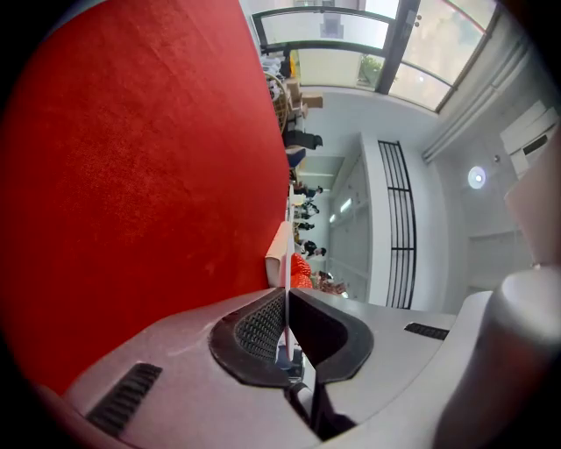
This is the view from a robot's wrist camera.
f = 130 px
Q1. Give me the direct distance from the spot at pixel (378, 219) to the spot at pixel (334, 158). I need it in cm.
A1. Roughly 292.2 cm.

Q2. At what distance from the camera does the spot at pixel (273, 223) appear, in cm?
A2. Roughly 42.3 cm.

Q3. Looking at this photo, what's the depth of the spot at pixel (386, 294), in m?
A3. Roughly 2.334 m.

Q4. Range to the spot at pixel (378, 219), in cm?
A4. Roughly 264.5 cm.

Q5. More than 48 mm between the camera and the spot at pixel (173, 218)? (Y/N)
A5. Y.

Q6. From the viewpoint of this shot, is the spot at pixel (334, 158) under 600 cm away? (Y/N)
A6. Y.

